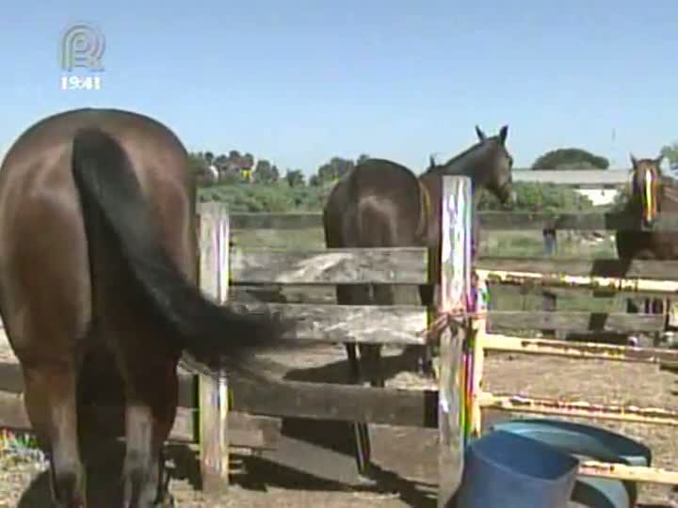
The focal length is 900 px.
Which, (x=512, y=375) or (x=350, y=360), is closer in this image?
(x=350, y=360)

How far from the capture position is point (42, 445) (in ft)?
11.2

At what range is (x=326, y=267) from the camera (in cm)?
456

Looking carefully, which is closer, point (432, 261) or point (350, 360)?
point (432, 261)

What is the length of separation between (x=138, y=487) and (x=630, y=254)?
7367 mm

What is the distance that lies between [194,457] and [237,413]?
2.16 ft

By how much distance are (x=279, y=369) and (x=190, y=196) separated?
0.85 m

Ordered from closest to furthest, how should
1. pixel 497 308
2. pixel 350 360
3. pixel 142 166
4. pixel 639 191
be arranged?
pixel 142 166 → pixel 350 360 → pixel 639 191 → pixel 497 308

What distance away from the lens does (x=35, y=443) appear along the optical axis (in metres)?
5.22

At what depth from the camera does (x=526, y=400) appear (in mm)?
3902

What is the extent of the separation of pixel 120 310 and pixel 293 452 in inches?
76.3

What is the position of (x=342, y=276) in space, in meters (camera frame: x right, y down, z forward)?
(0.02, 0.11, 4.51)

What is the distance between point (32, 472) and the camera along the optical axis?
491cm

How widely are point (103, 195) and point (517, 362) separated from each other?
6.10m

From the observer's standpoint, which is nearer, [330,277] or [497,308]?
[330,277]

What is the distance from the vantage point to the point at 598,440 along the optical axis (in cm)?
392

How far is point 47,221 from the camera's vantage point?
3.13 meters

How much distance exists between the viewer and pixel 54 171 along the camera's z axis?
10.4 ft

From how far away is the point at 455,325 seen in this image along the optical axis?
13.3ft

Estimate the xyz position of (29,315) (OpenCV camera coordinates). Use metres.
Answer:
(-1.09, 0.22, 3.19)

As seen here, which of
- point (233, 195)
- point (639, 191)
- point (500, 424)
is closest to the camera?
point (500, 424)

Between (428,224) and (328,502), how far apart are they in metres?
2.93

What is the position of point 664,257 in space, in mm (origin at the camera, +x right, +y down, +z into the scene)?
(3374, 34, 9375)
